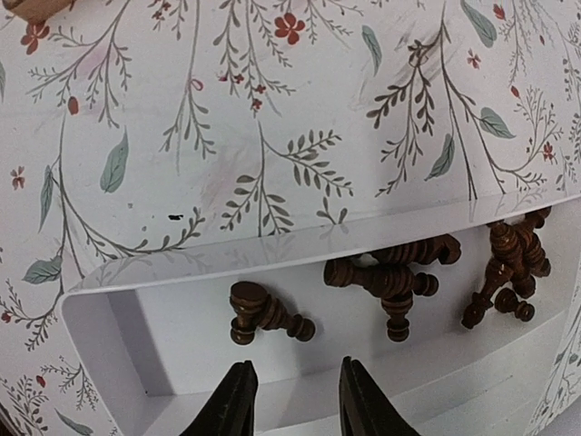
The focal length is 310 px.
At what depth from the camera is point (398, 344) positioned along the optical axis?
0.501 ft

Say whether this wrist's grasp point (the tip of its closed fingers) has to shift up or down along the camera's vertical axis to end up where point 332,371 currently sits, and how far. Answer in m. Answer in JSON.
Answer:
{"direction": "down", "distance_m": 0.028}

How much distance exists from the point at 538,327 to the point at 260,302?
6.66 inches

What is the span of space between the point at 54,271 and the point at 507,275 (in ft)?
0.777

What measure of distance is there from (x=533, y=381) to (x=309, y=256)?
22.3 cm

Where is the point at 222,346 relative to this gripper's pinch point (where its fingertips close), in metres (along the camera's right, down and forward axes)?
(-0.034, 0.010, 0.042)

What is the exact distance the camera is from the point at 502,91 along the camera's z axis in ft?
0.463

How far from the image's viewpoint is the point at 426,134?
13.7cm

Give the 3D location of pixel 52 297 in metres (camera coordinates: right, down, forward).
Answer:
(-0.118, 0.040, 0.118)

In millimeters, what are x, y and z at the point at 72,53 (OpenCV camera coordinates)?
(-98, -72, 100)

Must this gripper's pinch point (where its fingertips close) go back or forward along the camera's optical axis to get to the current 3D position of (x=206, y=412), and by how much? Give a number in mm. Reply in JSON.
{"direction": "back", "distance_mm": 30}

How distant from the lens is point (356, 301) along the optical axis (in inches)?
5.65

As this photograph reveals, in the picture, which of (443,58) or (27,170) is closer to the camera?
(27,170)

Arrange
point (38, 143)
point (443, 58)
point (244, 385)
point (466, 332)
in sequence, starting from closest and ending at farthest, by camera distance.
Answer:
point (244, 385)
point (38, 143)
point (443, 58)
point (466, 332)

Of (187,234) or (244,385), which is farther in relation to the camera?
(187,234)

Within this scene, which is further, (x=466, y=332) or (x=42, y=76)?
(x=466, y=332)

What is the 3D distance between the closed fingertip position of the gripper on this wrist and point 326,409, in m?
0.045

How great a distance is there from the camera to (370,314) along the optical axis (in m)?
0.146

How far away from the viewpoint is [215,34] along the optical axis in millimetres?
112

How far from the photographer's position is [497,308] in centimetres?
16.2

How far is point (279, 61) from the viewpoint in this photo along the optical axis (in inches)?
4.68

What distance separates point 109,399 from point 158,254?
0.220 ft

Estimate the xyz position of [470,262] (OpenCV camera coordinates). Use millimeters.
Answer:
(101, 27, 153)

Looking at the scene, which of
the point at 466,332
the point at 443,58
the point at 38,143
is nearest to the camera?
the point at 38,143

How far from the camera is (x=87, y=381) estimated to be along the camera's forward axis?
0.128 meters

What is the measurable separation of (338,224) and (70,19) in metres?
0.159

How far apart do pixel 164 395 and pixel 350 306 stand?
0.352 feet
